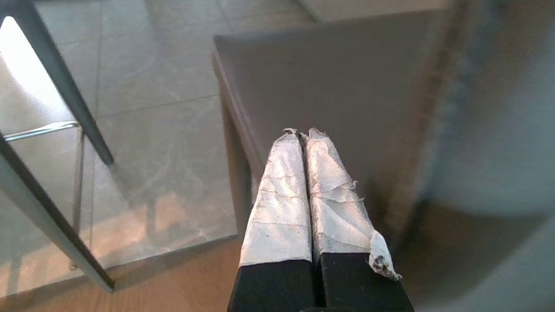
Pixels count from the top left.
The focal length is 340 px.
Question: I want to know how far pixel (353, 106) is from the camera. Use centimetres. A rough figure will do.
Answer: 36 centimeters.

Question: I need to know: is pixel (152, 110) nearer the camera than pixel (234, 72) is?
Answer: No.

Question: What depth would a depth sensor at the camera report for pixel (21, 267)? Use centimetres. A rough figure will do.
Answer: 81 centimeters.

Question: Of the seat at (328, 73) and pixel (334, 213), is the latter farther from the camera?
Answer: No.

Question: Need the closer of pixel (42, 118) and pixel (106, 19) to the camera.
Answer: Pixel (42, 118).

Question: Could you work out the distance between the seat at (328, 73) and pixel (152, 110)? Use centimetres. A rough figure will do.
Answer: 98 centimeters.

